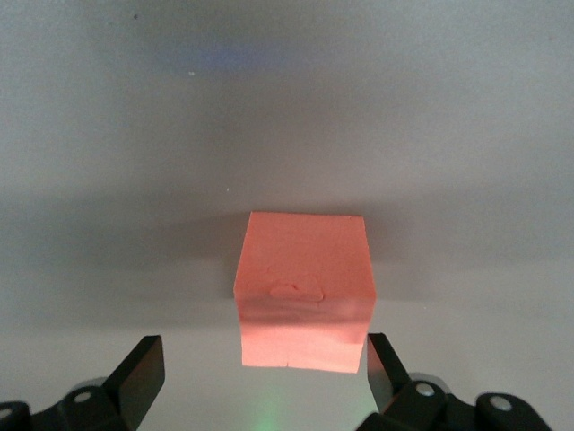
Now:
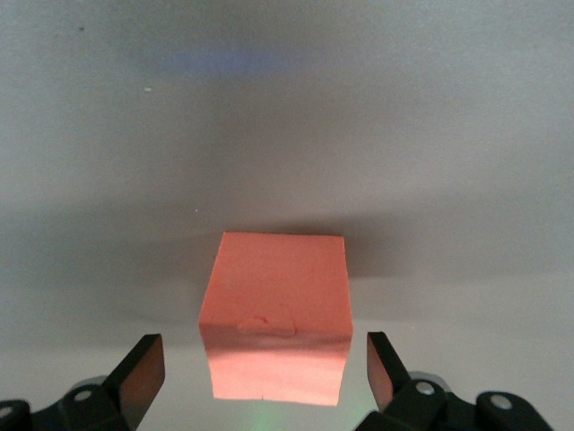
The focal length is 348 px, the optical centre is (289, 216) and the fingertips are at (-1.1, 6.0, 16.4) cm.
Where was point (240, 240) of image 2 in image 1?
[267, 218]
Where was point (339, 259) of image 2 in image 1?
[360, 235]
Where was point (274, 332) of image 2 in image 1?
[303, 298]
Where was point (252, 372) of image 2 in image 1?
[280, 338]
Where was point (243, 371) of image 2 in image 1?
[272, 337]
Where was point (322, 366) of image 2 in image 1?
[347, 332]
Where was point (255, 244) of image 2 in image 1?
[281, 223]
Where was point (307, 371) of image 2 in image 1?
[331, 337]
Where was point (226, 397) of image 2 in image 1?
[254, 364]
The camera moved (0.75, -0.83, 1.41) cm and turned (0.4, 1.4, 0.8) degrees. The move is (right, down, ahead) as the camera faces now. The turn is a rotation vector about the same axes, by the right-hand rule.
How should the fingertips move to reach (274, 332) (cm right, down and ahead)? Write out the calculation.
Same point in image 1: (303, 298)
Lens distortion: small
Without the rotation = (303, 298) rotated by (-0.4, -1.4, -0.8) degrees = (296, 300)
Parallax in y = 300 - 332 = -32 px
Pixels from centre = 300 - 216 = 84 px
Depth = (focal length × move down - pixels from centre × move ahead) / parallax = (348 × (-0.83) - 84 × 1.41) / (-32) = (-288.84 - 118.44) / (-32) = -407.28 / (-32) = 12.7 cm
Right of the camera = (x - centre x) × depth / focal length = (274 - 289) × 12.7 / 348 = -0.5 cm
Down from the camera = (y - centre y) × depth / focal length = (332 - 216) × 12.7 / 348 = 4.2 cm
Offset = (right, down, depth) - fingertips = (-0.5, 4.2, 12.7) - (-1.1, 6.0, 16.4) = (0.6, -1.8, -3.7) cm
Is that point where the fingertips would close? no
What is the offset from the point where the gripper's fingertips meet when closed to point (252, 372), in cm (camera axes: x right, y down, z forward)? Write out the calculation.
Same point in image 1: (280, 338)
Lens distortion: small
Without the rotation = (280, 338) rotated by (-0.4, -1.4, -0.8) degrees = (273, 341)
Parallax in y = 341 - 372 = -31 px
Pixels from centre = 341 - 216 = 125 px
Depth = (focal length × move down - pixels from centre × move ahead) / parallax = (348 × (-0.83) - 125 × 1.41) / (-31) = (-288.84 - 176.25) / (-31) = -465.09 / (-31) = 15.0 cm
Right of the camera = (x - centre x) × depth / focal length = (252 - 289) × 15.0 / 348 = -1.6 cm
Down from the camera = (y - centre y) × depth / focal length = (372 - 216) × 15.0 / 348 = 6.7 cm
Offset = (right, down, depth) - fingertips = (-1.6, 6.7, 15.0) - (-1.1, 6.0, 16.4) = (-0.5, 0.7, -1.4) cm
Is that point where the fingertips would close? yes
